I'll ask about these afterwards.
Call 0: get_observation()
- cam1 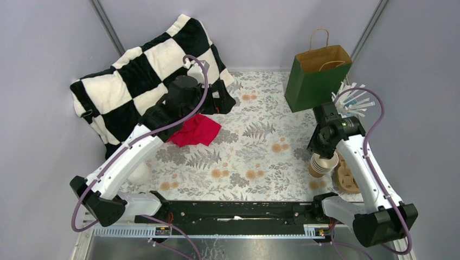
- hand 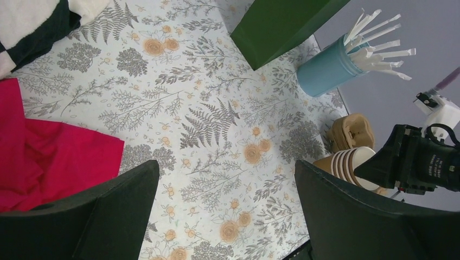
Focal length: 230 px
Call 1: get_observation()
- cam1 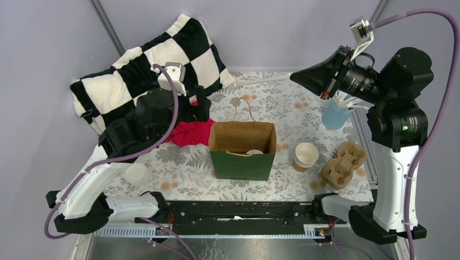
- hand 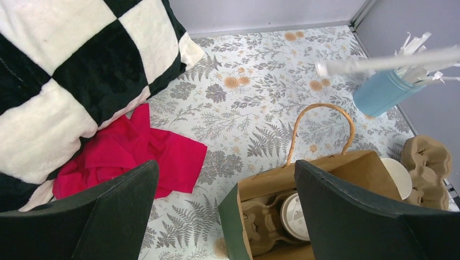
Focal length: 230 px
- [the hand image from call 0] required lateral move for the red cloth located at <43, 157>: left
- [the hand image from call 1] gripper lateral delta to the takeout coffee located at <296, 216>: right: 12.5 centimeters
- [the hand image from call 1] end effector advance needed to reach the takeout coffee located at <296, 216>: 7.8 centimeters
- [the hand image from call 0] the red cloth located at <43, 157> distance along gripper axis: 11.4 centimeters
